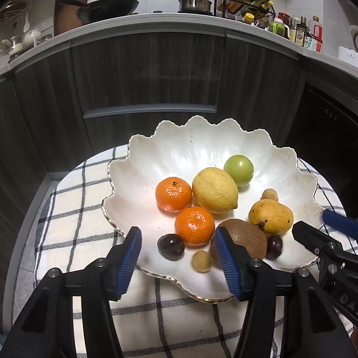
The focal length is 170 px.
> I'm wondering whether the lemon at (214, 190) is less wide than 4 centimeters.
No
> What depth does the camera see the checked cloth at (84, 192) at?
25.3 centimeters
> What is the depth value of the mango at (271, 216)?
16.8 centimeters
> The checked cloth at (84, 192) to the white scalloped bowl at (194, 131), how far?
22.0 centimeters
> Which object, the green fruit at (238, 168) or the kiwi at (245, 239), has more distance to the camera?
The green fruit
